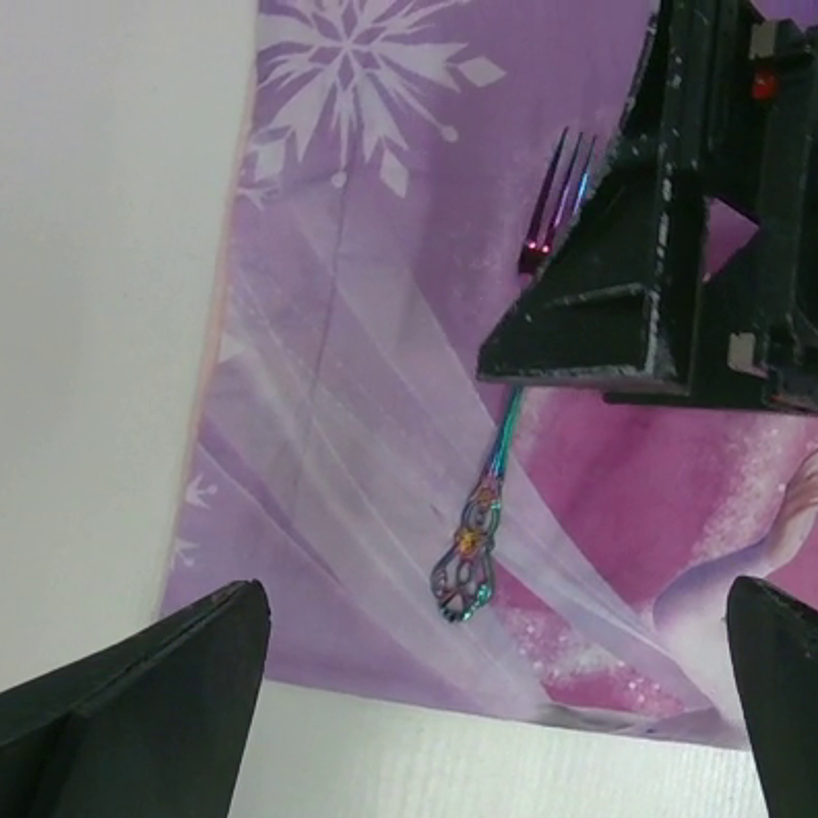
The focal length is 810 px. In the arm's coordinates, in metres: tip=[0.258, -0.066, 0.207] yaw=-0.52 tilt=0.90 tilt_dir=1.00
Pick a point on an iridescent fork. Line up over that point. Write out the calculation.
Iridescent fork: pixel (463, 579)
Going straight down, the gripper lands at: (469, 555)
Offset right in the picture ≈ -0.003 m
Offset up in the picture ≈ -0.010 m
Picture right, in the arm's axes = (cos(yaw), sin(yaw)) = (cos(-0.52), sin(-0.52)) = (0.868, -0.497)
Picture up, in the arm's axes = (-sin(yaw), cos(yaw)) = (0.497, 0.868)
Move = offset right · picture right + offset up · picture up = -0.003 · (0.868, -0.497) + (-0.010) · (0.497, 0.868) = (-0.008, -0.007) m
New position = tip + move = (0.258, -0.066) + (-0.008, -0.007) = (0.250, -0.073) m
Distance to move = √((-0.008)² + (-0.007)²) = 0.011 m
Lined up before moving (within 0.02 m)? 0.011 < 0.02, so yes
